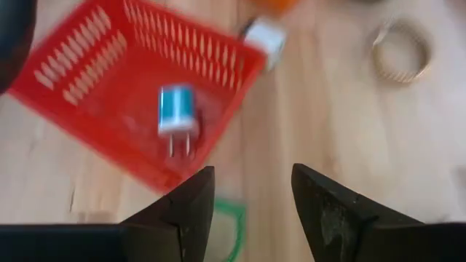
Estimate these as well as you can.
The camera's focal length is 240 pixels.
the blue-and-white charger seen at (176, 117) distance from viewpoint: 171 millimeters.
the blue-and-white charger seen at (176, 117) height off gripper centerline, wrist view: Up: 8 millimeters.
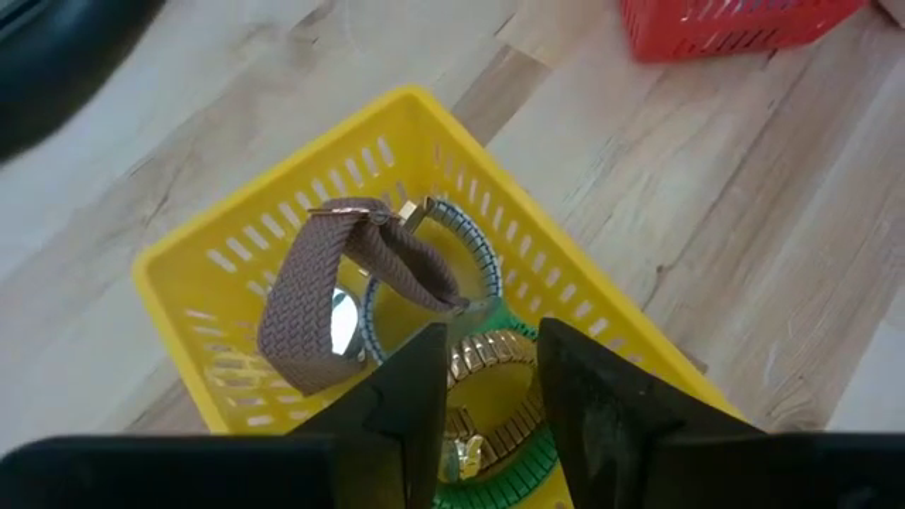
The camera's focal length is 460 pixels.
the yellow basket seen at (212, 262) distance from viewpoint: 158 millimeters.
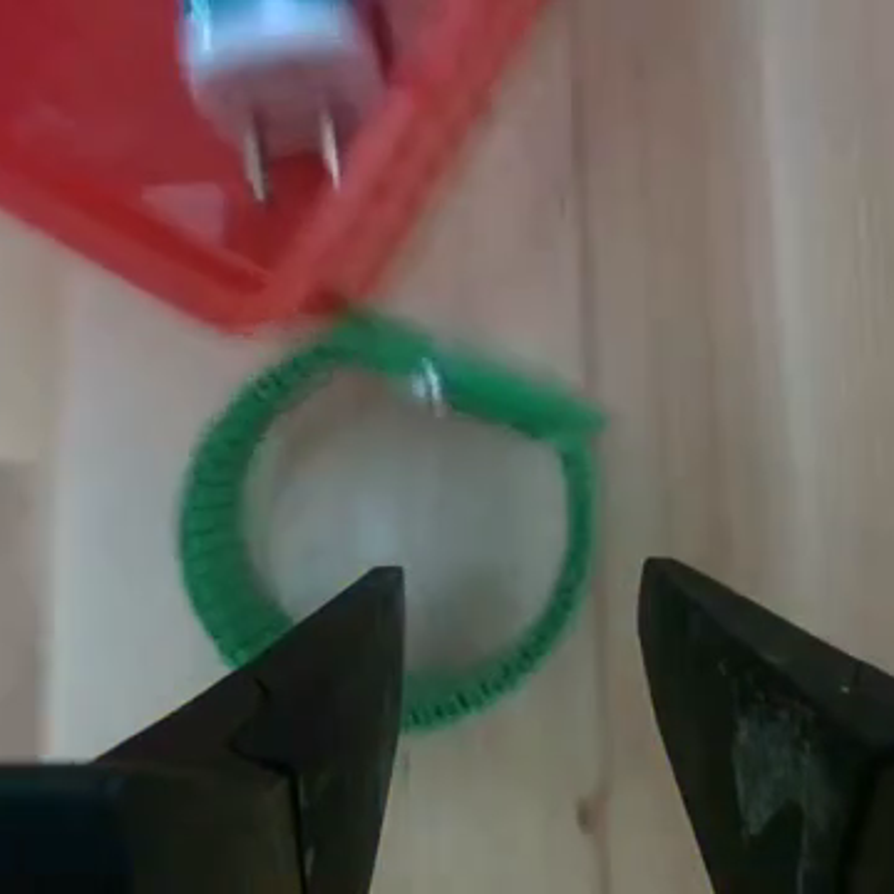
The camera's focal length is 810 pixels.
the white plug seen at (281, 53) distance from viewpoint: 120 millimeters.
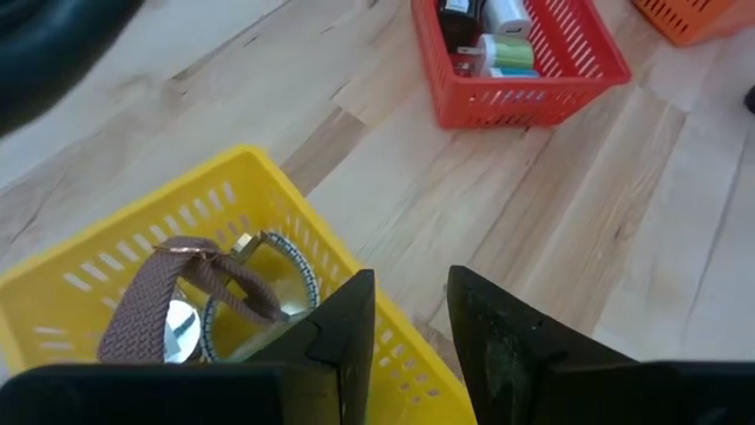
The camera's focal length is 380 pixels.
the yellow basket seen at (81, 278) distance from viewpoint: 156 millimeters.
